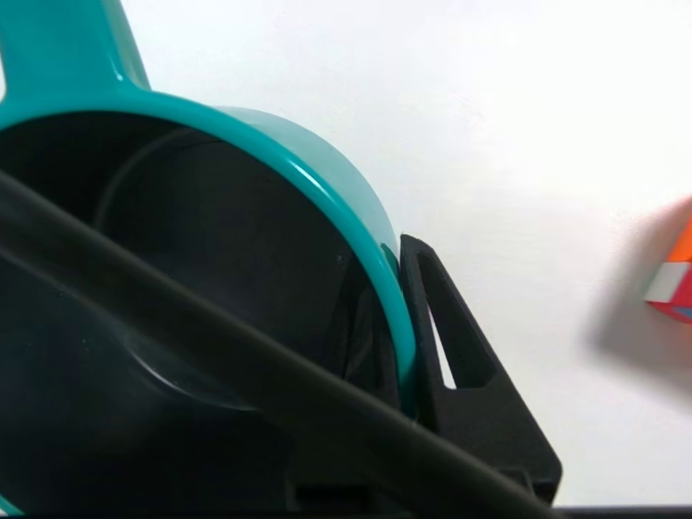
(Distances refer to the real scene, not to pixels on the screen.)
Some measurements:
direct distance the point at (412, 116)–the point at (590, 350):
127mm.
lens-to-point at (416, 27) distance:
206mm.
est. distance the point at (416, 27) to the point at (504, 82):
47mm.
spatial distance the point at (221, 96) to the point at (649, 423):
237mm.
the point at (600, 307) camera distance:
195mm.
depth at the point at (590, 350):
195mm.
